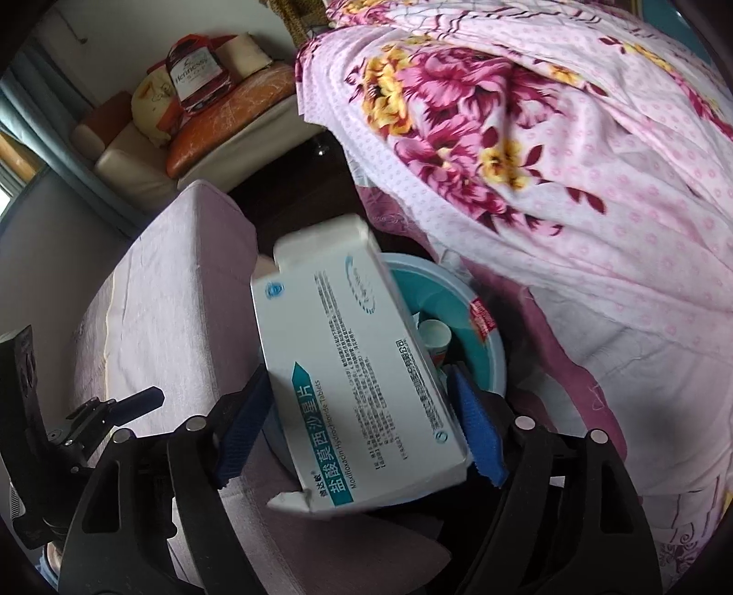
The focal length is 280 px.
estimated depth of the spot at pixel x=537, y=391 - 29.0 centimetres.
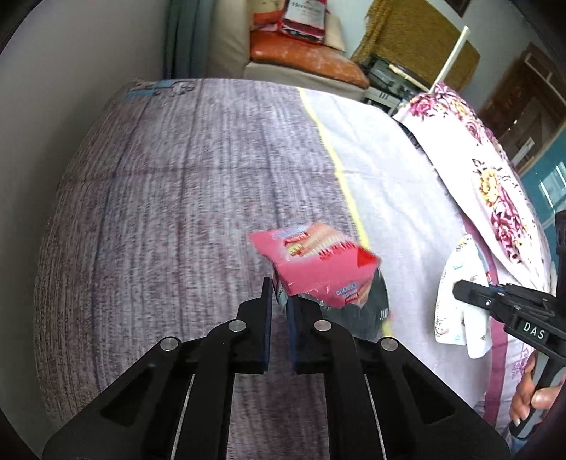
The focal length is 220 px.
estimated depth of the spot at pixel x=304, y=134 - 26.6 centimetres.
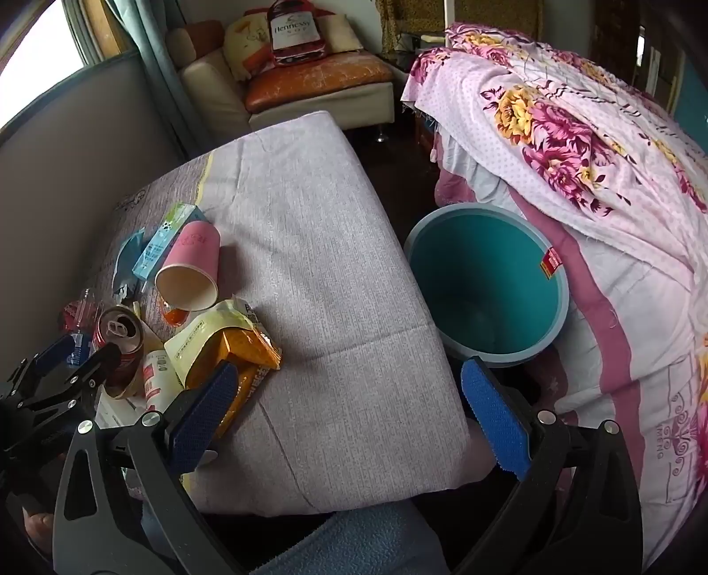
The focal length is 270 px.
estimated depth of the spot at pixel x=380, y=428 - 19.1 centimetres.
